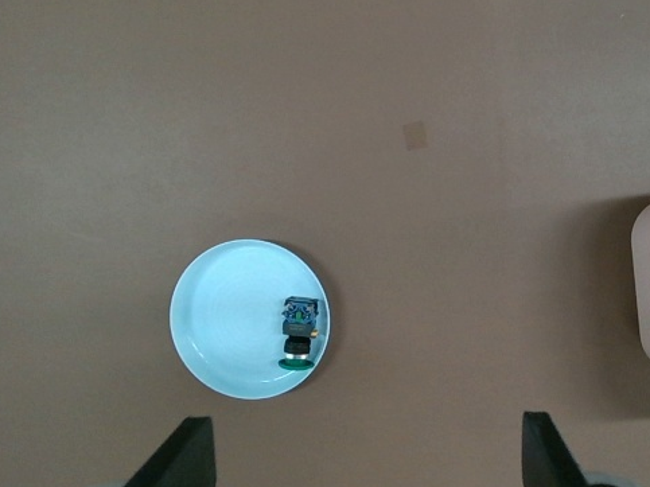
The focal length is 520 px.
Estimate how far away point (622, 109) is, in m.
0.58
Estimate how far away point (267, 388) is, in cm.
60.4
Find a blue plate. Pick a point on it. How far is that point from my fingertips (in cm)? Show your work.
Where the fingertips would meet: at (371, 423), depth ~ 16.4 cm
Blue plate: at (225, 310), depth ~ 61.1 cm
Forward = object depth - fingertip depth = 61.1 - 16.4 = 44.7 cm
Right of the fingertips ~ -19.9 cm
Down from the fingertips ~ 3.6 cm
Total distance = sqrt(forward**2 + right**2 + down**2) = sqrt(44.7**2 + (-19.9)**2 + 3.6**2) = 49.1 cm
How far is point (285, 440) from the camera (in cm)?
61.9
